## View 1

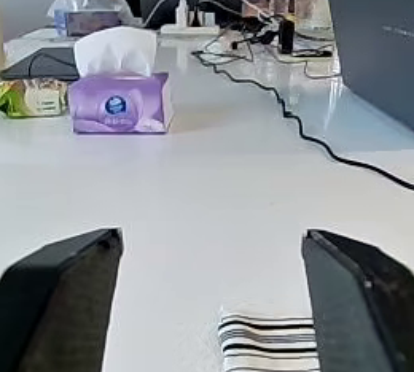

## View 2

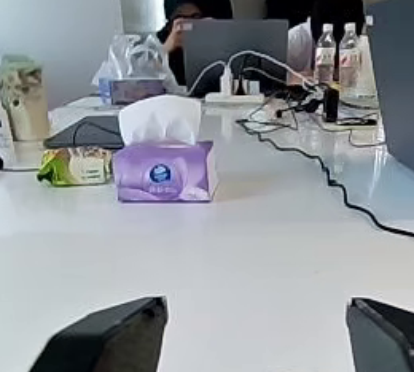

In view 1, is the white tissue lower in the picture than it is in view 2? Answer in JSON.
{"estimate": "no"}
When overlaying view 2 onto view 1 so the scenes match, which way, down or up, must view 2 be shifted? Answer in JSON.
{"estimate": "up"}
